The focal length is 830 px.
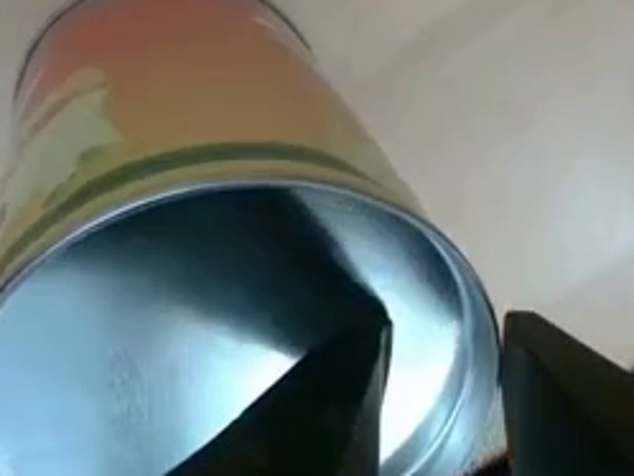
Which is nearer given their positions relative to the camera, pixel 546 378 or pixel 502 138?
pixel 546 378

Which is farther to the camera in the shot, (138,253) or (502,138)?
(502,138)

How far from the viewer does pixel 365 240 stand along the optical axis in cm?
10.4

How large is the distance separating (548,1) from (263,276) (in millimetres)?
113

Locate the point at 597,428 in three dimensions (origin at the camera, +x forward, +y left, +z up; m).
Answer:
(0.073, -0.025, -0.017)

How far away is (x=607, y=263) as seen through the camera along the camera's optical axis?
0.223 meters

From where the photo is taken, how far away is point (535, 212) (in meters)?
0.210

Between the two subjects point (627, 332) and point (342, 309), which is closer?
point (342, 309)

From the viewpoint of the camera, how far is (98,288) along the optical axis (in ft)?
0.331

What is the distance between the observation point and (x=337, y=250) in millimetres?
104

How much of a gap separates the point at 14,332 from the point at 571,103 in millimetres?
142

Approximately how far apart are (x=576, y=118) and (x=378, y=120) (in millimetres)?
50

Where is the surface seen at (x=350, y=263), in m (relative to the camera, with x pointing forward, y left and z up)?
(0.105, -0.004, -0.003)

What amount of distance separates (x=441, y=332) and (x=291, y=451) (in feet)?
0.150

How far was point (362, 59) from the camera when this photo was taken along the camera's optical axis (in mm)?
181

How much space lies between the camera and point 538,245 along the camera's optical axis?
0.215m

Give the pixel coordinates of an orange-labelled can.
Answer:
(174, 169)

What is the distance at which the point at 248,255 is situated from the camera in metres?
0.102
